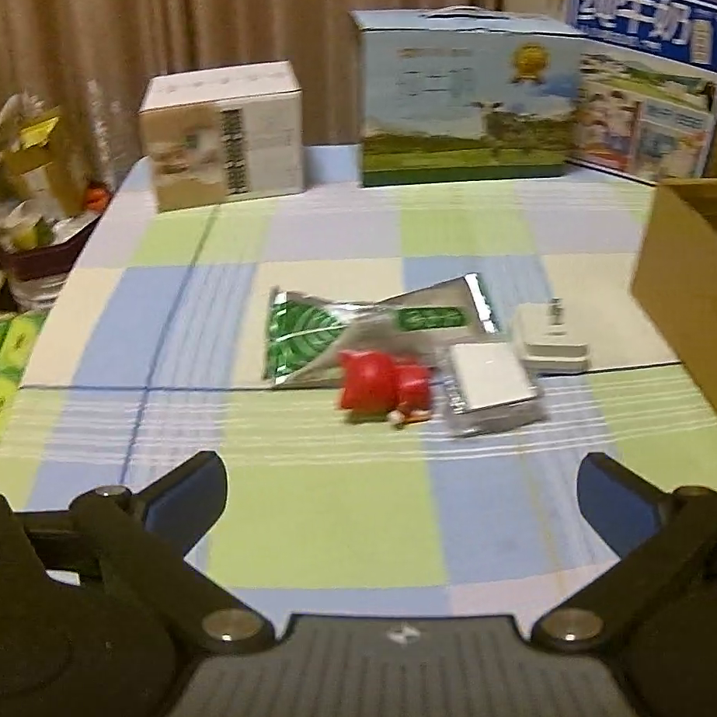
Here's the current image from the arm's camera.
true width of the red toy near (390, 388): 2.5 inches
